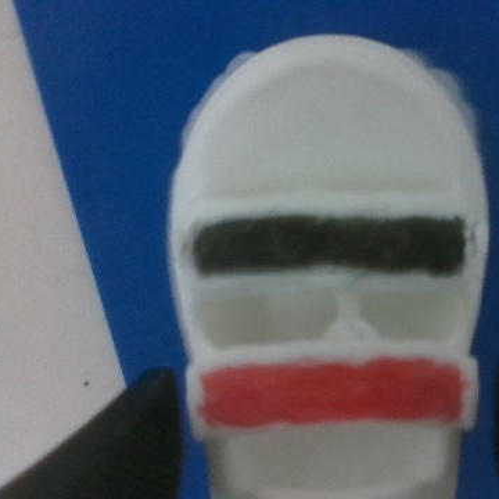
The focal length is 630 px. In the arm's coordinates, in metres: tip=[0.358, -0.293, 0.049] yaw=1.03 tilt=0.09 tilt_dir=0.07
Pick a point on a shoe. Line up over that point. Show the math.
Shoe: at (325, 167)
Going straight down, the gripper lands at: (344, 413)
Error right in the picture ≈ -0.002 m
Error up in the picture ≈ 0.049 m
Picture right, in the arm's axes = (cos(yaw), sin(yaw)) = (cos(1.03), sin(1.03)) = (0.515, 0.857)
Picture up, in the arm's axes = (-sin(yaw), cos(yaw)) = (-0.857, 0.515)
Move = error right × picture right + error up × picture up = -0.002 × (0.515, 0.857) + 0.049 × (-0.857, 0.515) = (-0.043, 0.024) m
New position = tip + move = (0.358, -0.293) + (-0.043, 0.024) = (0.315, -0.269) m
Distance to move = √((-0.043)² + 0.024²) = 0.049 m
Lined up before moving (within 0.02 m)? 0.049 ≥ 0.02, so no
